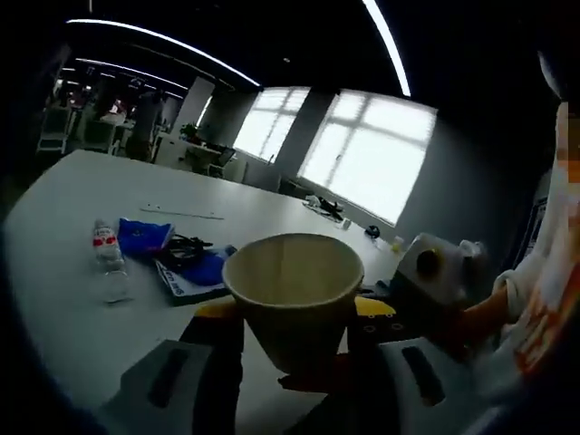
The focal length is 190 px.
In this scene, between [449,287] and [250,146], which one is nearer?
[449,287]

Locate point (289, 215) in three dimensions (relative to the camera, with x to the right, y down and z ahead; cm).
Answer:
(-3.6, -0.5, 109.2)

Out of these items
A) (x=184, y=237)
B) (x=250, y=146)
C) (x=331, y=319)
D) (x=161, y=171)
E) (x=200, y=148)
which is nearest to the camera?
(x=331, y=319)

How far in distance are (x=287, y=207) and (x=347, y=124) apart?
2.23m

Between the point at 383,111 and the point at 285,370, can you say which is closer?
the point at 285,370

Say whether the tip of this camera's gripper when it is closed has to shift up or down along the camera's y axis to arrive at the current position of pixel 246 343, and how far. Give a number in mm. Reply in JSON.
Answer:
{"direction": "down", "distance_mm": 137}

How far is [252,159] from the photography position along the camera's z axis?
12.953ft

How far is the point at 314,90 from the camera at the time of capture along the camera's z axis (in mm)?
3176

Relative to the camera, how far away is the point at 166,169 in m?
0.85

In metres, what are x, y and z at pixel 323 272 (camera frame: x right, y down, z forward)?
(0.018, 0.036, 0.119)

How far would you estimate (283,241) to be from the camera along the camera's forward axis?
0.391 feet

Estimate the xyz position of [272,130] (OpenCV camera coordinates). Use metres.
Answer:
(-0.502, -1.822, 3.802)

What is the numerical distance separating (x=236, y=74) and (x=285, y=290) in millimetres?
5368

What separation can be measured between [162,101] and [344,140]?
2754mm

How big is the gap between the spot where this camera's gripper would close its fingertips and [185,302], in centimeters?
22.9

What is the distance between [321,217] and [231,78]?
497.7 centimetres

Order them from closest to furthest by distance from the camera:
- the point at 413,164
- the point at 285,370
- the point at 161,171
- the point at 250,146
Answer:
the point at 285,370, the point at 161,171, the point at 413,164, the point at 250,146

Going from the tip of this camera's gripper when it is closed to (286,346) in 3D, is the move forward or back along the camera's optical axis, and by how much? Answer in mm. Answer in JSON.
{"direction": "back", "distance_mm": 48}

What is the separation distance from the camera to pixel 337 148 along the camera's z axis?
281.1 cm

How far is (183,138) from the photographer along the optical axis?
9.526 feet

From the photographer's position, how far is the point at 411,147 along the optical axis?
208.2 centimetres

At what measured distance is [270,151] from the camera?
374.3cm

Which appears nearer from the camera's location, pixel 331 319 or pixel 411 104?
pixel 331 319

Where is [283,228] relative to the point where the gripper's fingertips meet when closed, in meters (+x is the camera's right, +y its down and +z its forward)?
(-0.051, 0.004, 0.688)

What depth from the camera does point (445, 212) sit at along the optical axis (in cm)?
173.2

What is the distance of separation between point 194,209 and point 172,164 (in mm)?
2881

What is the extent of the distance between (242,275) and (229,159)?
11.051ft
